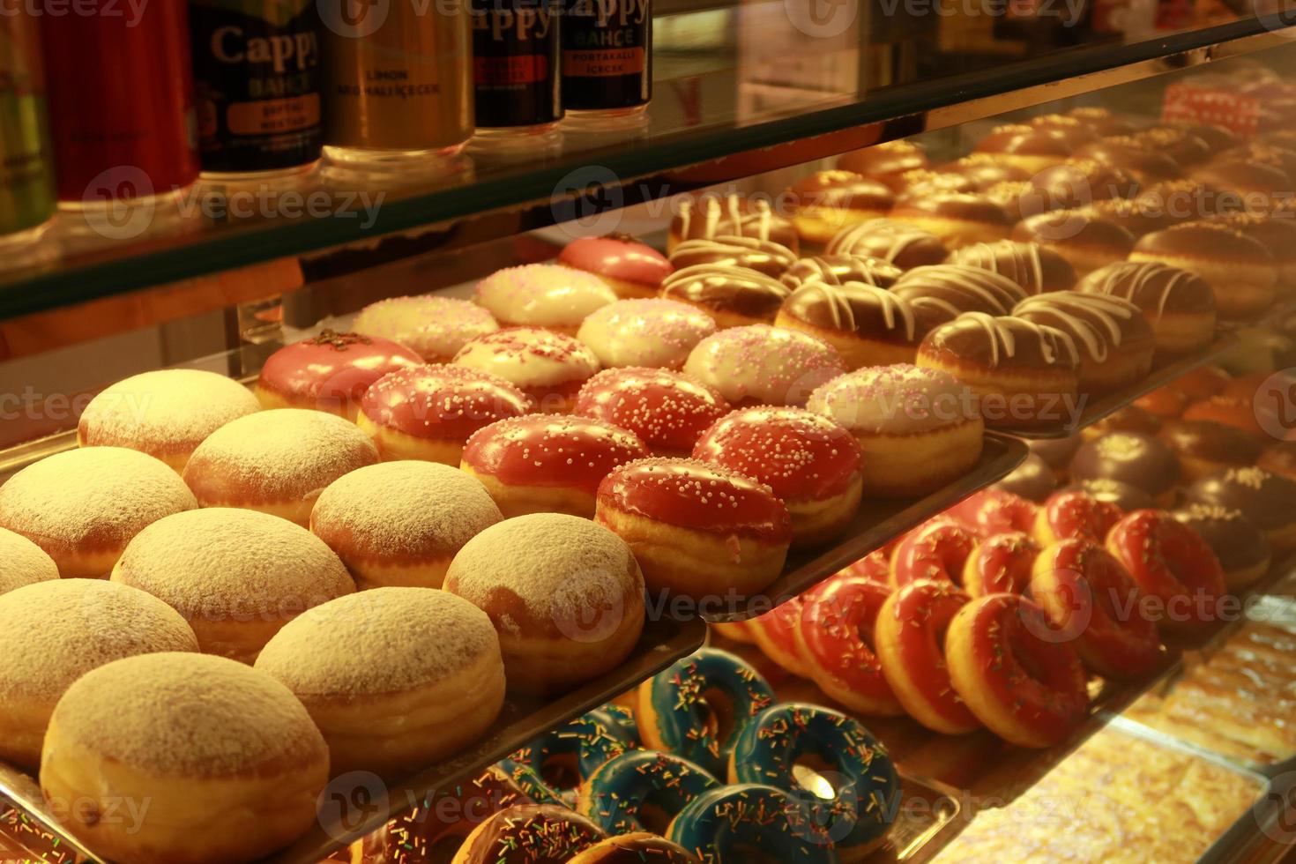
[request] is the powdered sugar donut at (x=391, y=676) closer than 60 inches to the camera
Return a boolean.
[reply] True
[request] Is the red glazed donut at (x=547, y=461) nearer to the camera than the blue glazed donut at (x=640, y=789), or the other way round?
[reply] Should be the red glazed donut.
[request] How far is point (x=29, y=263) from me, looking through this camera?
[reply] It's about 59.9 centimeters away.
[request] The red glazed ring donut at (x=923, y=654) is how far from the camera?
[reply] I'd estimate 112.3 centimeters.
